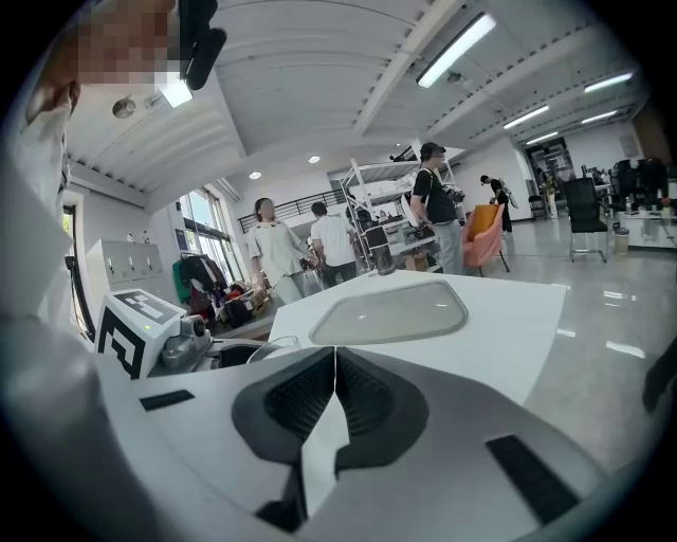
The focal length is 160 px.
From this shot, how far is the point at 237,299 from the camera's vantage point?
8.103 feet

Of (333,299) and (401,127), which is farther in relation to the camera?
(401,127)

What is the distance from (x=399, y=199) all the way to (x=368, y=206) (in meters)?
1.043

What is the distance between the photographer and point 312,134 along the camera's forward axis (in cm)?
218.1

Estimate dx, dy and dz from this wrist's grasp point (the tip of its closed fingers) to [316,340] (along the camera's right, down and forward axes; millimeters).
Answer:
(-46, 123, 267)

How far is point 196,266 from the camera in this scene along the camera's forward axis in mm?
2345

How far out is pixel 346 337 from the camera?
1.147ft

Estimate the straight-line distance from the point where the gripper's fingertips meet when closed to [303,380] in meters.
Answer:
0.033

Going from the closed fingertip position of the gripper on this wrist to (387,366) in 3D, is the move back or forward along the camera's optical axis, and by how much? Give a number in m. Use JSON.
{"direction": "back", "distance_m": 0.025}

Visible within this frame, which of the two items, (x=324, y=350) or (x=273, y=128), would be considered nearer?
(x=324, y=350)

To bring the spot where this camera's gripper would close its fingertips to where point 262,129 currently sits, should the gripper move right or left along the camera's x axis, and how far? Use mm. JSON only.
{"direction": "left", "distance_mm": 1071}

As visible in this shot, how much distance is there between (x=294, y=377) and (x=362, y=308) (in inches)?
16.13

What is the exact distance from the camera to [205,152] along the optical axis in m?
1.636

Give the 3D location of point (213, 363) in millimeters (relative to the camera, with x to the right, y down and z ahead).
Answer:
(-116, 88, 113)

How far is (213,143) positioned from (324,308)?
106.85 inches

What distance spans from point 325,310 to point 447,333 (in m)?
0.406

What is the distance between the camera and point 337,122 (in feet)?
6.917

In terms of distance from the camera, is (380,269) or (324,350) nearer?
(324,350)

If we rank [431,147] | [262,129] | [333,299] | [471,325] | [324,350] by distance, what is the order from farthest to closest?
[262,129], [431,147], [333,299], [471,325], [324,350]

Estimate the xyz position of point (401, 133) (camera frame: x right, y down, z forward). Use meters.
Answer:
(1.297, -2.769, 2.597)

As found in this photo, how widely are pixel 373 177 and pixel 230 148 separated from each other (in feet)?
7.580

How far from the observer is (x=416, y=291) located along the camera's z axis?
44.4 cm

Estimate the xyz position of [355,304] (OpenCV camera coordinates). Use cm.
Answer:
(5.7, 11.5, 51.0)

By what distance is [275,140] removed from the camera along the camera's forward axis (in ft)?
6.669

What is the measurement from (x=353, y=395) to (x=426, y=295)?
0.385m

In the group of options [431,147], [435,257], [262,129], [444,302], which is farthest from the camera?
[435,257]

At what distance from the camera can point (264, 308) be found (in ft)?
9.708
